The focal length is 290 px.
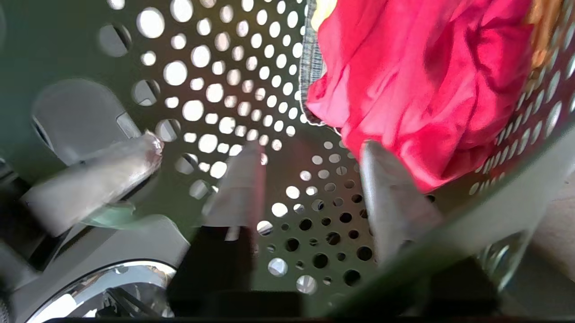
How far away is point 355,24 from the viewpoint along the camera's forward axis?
0.188 m

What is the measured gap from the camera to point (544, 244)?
1.351 feet

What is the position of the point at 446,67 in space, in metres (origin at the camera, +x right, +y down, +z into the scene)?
(0.101, -0.062, 0.185)

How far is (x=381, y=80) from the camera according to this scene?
205 mm

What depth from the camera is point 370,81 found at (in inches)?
8.23

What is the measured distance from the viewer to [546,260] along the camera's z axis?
0.420 m

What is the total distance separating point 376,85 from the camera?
0.209 m

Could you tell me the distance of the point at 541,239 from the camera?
412 mm

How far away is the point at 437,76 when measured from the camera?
0.185 m

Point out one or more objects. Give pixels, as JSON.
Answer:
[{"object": "chrome ring", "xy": [90, 286]}, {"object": "pink garment", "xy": [417, 76]}]
